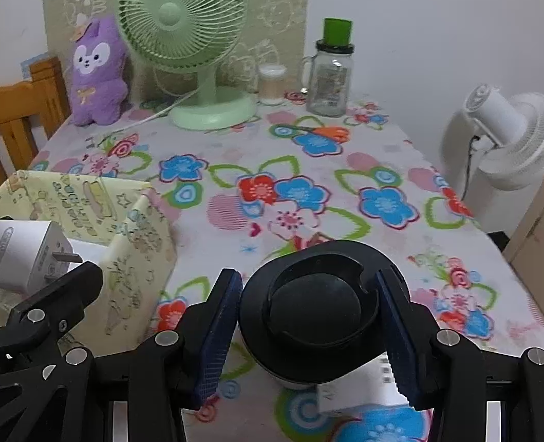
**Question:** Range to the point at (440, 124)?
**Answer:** 77 centimetres

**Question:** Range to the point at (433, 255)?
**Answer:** 33 centimetres

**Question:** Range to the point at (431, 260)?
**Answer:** 32 centimetres

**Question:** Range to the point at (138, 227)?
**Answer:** 23 centimetres

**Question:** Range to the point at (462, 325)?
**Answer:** 26 centimetres

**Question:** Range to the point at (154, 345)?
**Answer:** 8 centimetres

